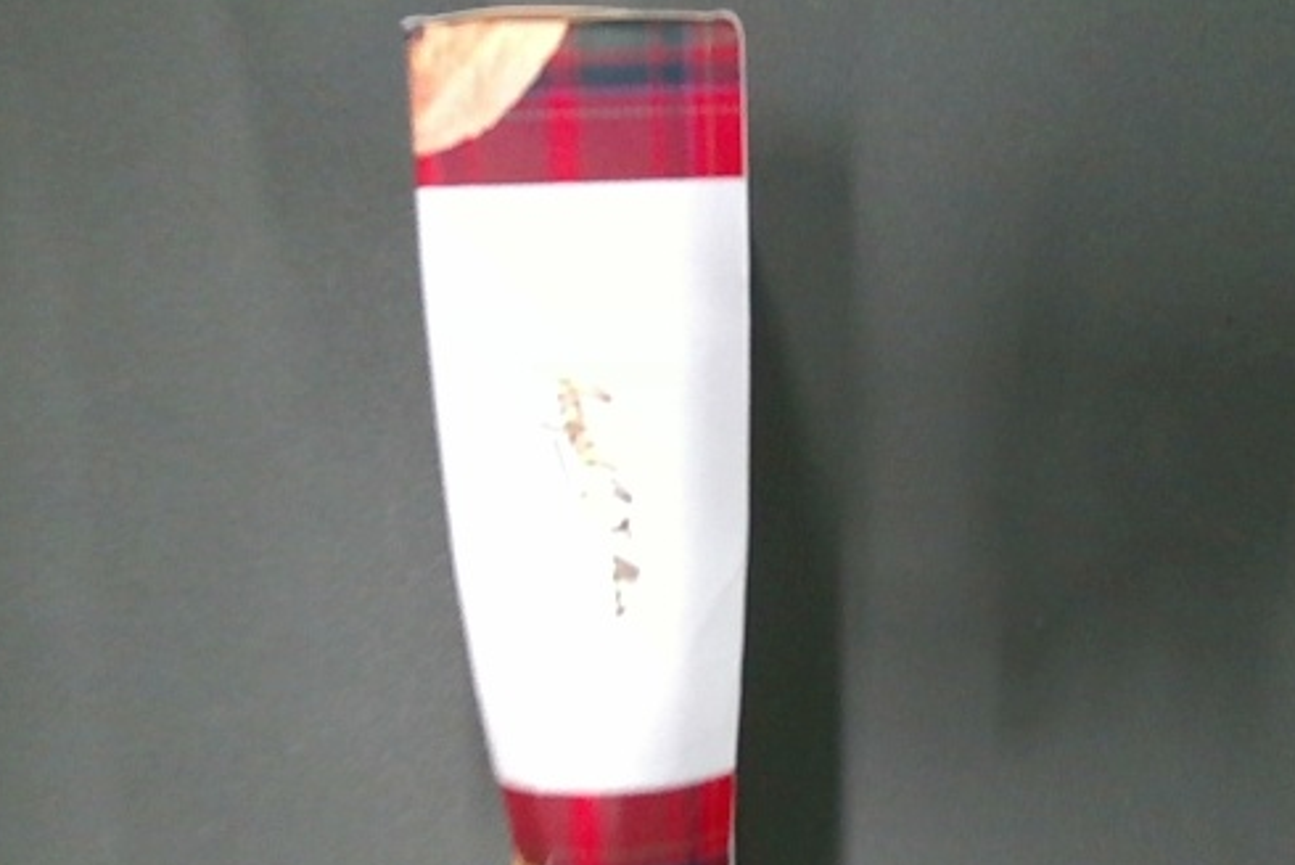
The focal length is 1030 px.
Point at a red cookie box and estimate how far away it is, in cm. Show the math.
Location: (598, 567)
Opposite edges: (462, 608), (744, 598)
Apparent size = sqrt((744 - 462)^2 + (608 - 598)^2) = 282 px
Real size ≈ 4.3 cm
Distance from the camera = focal length * real size / apparent size = 1030 * 4.3 / 282 = 15.7 cm
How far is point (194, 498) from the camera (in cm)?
22.0
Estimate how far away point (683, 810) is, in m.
0.16
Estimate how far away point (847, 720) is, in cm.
22.5
